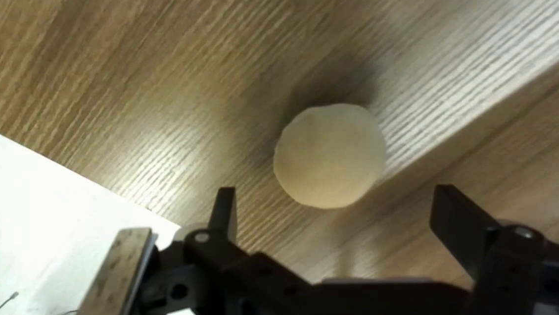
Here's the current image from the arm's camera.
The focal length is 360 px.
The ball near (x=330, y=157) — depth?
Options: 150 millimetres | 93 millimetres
150 millimetres
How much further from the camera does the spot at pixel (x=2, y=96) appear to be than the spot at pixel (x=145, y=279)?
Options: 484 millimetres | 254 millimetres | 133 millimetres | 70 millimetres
70 millimetres
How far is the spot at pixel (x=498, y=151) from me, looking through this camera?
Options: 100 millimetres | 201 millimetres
201 millimetres
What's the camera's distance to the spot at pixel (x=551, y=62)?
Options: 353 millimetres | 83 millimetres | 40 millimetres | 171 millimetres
171 millimetres
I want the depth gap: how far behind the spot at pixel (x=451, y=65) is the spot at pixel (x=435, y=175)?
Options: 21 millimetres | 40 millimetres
40 millimetres
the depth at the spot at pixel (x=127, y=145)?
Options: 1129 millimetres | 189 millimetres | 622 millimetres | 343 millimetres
189 millimetres
